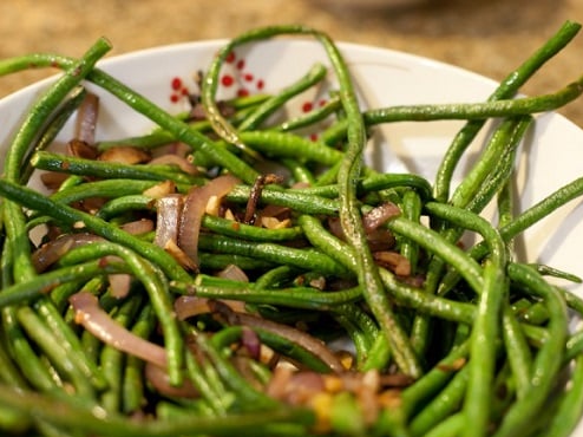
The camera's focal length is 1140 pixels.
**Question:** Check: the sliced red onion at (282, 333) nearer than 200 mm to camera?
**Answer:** nope

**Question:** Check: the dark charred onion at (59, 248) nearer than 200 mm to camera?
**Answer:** nope

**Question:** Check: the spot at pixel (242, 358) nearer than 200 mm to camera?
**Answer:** nope

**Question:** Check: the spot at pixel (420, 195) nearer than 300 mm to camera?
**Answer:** nope

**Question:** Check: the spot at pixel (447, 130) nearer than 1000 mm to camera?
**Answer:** yep

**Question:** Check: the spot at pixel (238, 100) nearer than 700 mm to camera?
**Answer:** yep

